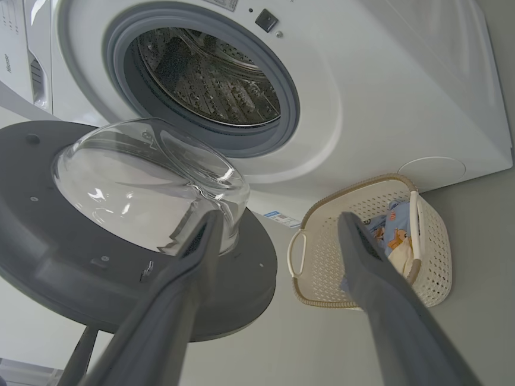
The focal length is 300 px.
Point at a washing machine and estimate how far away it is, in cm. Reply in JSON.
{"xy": [312, 60], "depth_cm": 38.1}
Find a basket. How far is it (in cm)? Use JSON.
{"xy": [365, 199], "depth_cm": 58.9}
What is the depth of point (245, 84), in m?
0.673
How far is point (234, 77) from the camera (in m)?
0.680
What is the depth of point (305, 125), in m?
0.499
